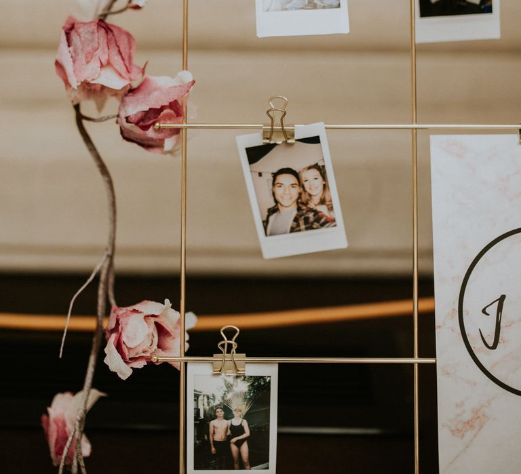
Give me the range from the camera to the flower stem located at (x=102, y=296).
The camera sees the flower stem located at (x=102, y=296) at a depth of 42 cm.

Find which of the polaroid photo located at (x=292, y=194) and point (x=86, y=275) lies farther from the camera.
In this photo, of the polaroid photo located at (x=292, y=194) and point (x=86, y=275), the more distant one is point (x=86, y=275).

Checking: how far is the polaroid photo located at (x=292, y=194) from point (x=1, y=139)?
A string stretched from the polaroid photo located at (x=292, y=194) to point (x=1, y=139) would measure 23 cm.

